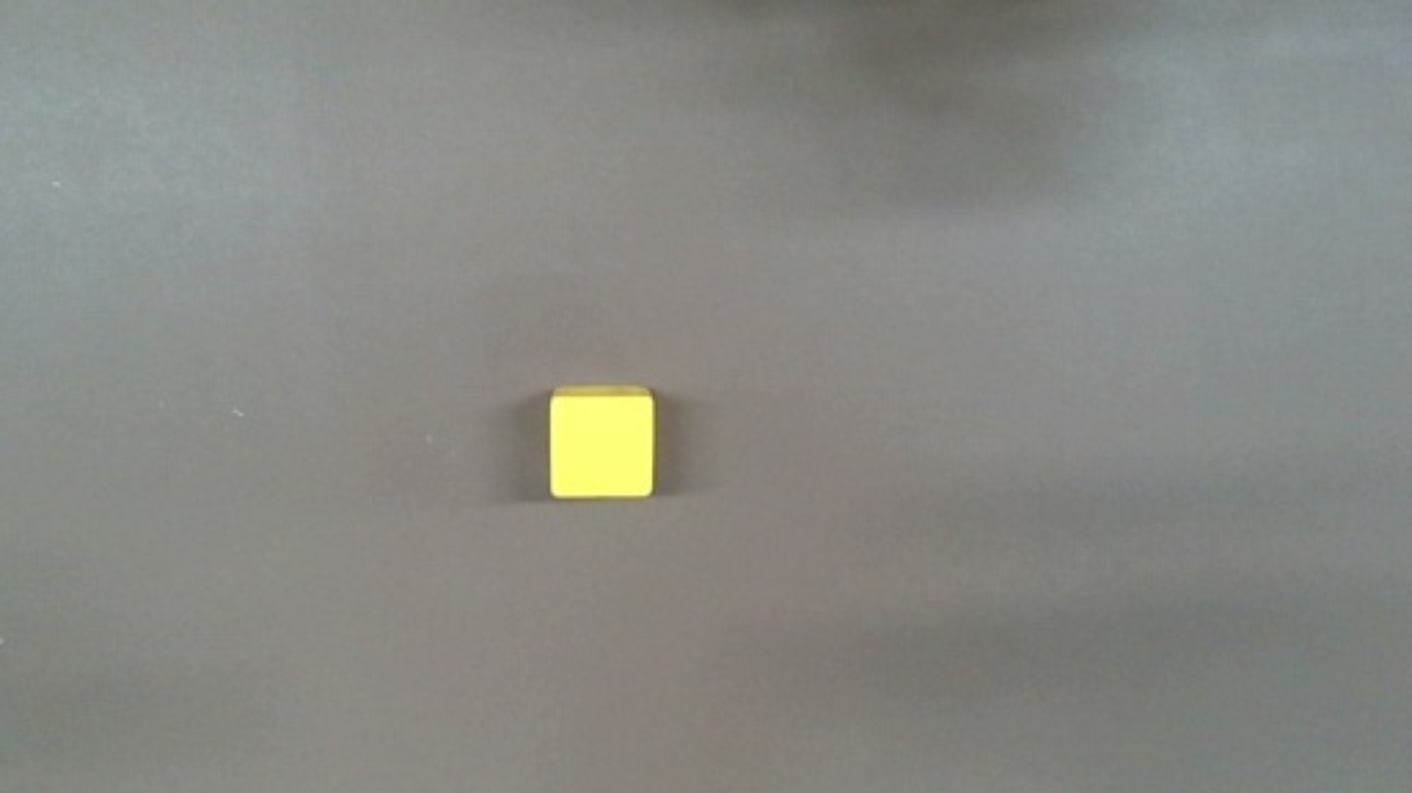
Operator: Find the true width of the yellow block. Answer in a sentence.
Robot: The width of the yellow block is 49 mm.
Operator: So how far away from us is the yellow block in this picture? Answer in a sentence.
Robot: Measured from the camera, the yellow block is 516 mm away.
